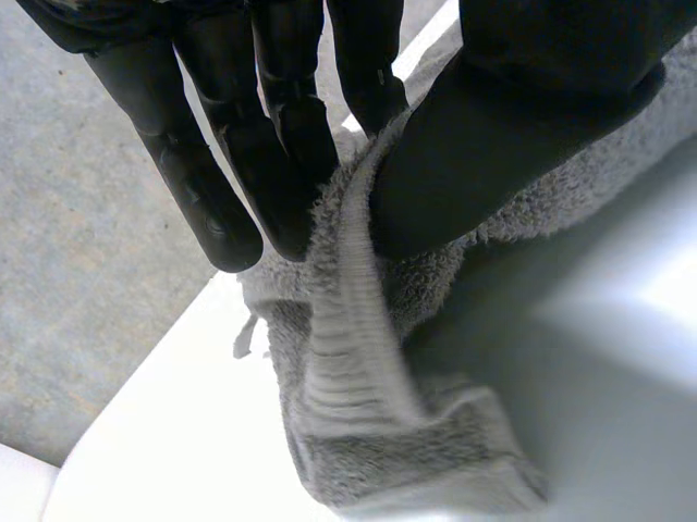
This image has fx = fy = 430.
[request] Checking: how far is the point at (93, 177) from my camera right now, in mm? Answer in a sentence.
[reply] Along the camera's viewing axis, the point at (93, 177) is 574mm out.
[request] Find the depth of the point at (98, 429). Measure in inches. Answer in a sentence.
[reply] Along the camera's viewing axis, the point at (98, 429) is 22.5in out.
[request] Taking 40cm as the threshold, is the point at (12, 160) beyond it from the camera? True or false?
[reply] True.
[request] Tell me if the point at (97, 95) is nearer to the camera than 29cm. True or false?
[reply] False.
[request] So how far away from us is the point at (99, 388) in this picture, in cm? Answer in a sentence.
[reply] In this image, the depth of the point at (99, 388) is roughly 61.4cm.
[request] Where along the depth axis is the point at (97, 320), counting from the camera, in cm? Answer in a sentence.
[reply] The camera is separated from the point at (97, 320) by 60.1cm.
